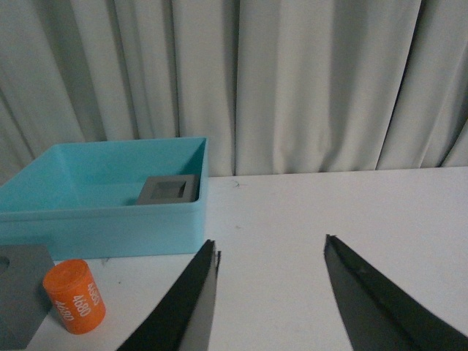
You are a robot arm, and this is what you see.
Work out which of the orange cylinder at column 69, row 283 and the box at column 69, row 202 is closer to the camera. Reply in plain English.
The closer one is the orange cylinder.
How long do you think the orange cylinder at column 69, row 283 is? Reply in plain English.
Maybe 90mm.
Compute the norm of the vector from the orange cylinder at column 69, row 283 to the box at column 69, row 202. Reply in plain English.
Around 323mm, point to point.
